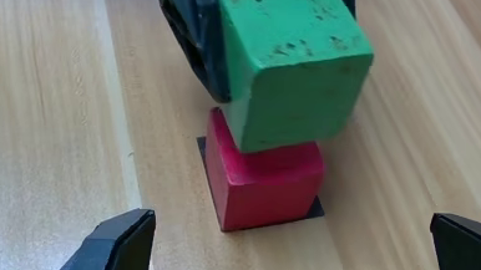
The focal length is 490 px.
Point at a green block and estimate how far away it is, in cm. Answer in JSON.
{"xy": [299, 55], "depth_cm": 14.6}
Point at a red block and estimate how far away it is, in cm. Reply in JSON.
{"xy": [261, 187], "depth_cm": 19.3}
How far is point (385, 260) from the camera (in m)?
0.223
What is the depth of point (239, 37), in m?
0.148
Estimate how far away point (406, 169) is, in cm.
25.1
